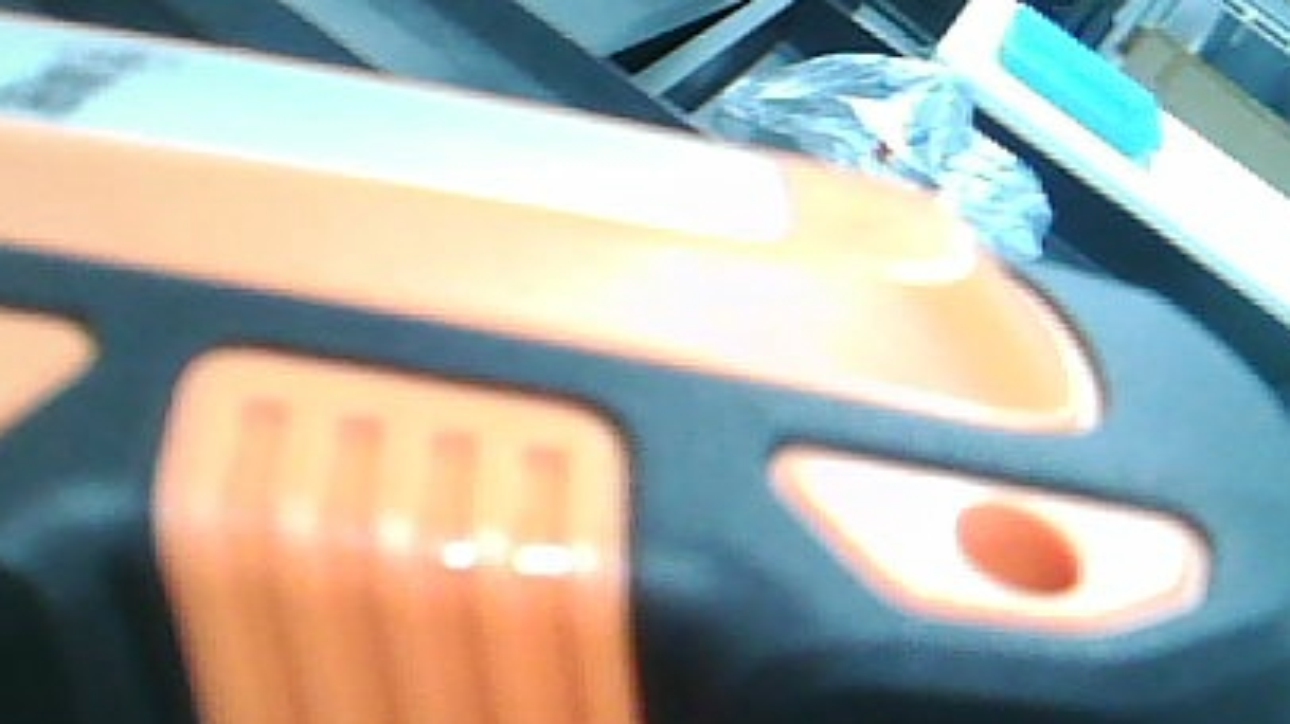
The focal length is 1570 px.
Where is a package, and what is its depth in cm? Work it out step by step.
Pixel: (884, 115)
Opposite edges: (768, 73), (1042, 192)
Size in pixels = √((1042 − 768)² + (192 − 73)²) = 299 px
Physical size ≈ 29.0 cm
Distance from the camera = focal length × physical size / size in pixels = 1570 × 29.0 / 299 = 152.3 cm
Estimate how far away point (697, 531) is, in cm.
6.3
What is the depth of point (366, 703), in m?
0.06
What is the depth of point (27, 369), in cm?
6.3
